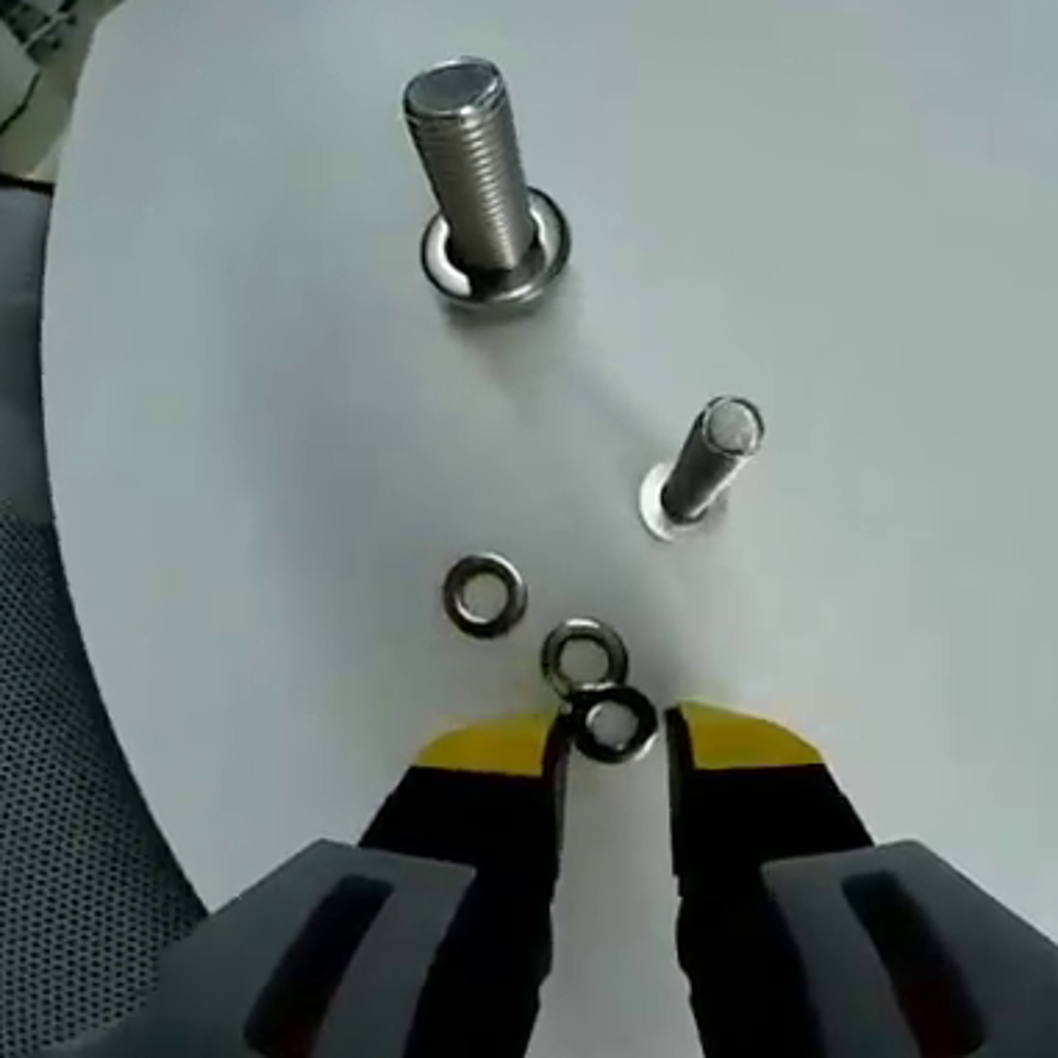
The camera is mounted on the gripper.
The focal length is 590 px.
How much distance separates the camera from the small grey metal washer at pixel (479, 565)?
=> 5.1 inches.
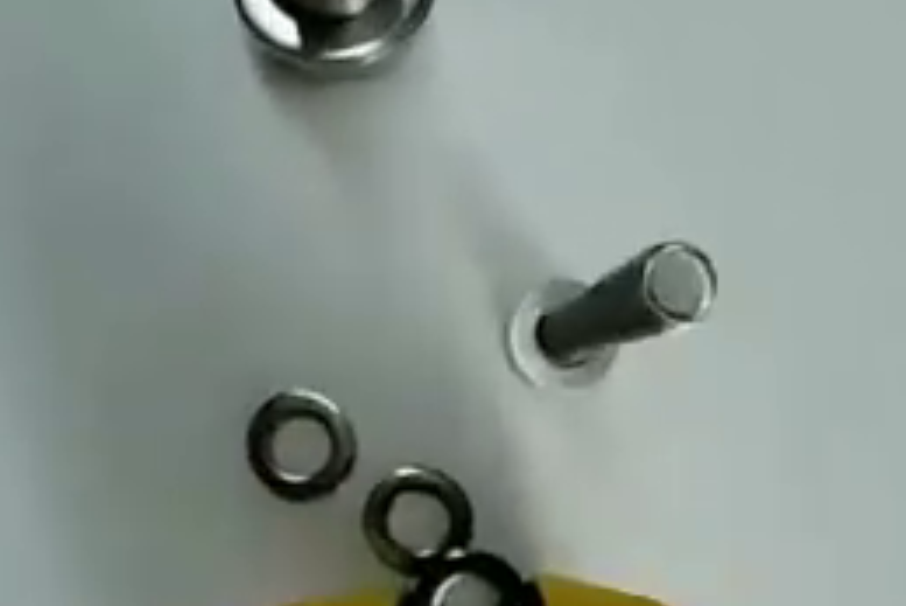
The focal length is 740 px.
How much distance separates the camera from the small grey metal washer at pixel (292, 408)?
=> 4.9 inches.
